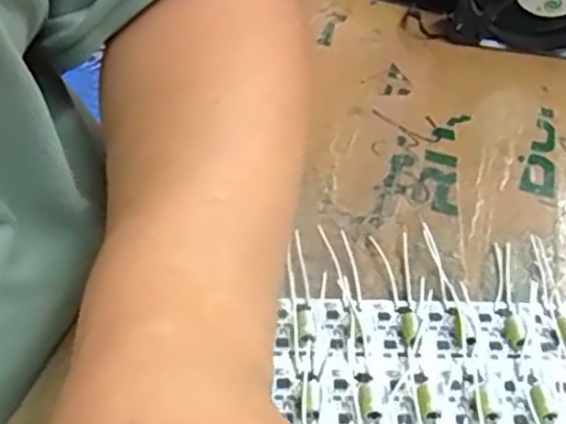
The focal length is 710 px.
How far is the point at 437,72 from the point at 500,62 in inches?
2.00

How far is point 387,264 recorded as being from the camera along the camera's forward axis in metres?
0.34

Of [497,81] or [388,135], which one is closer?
[388,135]

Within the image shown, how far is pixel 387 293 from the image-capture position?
32.4 cm

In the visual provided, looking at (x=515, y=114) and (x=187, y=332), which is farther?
(x=515, y=114)

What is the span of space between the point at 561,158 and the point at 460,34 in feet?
0.45

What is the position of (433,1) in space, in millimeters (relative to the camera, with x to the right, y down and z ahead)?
(116, -162, 538)

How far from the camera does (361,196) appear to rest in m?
0.37

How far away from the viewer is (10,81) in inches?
8.95

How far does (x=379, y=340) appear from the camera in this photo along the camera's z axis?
303 mm

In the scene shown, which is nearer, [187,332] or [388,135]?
[187,332]

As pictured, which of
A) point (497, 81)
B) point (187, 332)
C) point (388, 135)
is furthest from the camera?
point (497, 81)

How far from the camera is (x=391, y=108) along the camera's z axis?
43.4cm

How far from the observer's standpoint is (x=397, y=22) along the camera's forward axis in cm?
52.1

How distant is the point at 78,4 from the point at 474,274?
21.3 cm

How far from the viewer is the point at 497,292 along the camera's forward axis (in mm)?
327

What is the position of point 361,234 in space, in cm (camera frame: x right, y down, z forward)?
(3.9, 1.1, 35.1)

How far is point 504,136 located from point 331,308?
181mm

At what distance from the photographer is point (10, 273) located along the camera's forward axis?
0.863ft

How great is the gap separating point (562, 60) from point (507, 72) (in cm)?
4.8

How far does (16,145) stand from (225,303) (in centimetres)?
9.6

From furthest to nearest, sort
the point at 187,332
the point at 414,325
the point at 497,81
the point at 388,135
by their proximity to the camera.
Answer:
1. the point at 497,81
2. the point at 388,135
3. the point at 414,325
4. the point at 187,332

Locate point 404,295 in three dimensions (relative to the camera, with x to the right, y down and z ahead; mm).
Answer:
(55, 38, 323)
